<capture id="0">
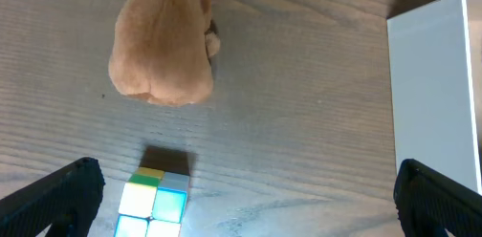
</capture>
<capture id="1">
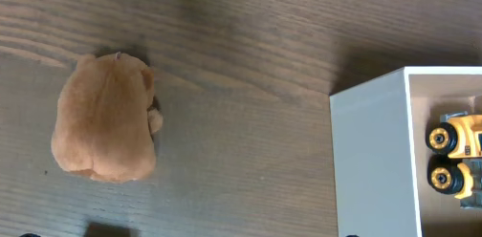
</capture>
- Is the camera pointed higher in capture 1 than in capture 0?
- yes
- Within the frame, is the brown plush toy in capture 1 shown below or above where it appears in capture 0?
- below
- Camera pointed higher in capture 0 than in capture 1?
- no
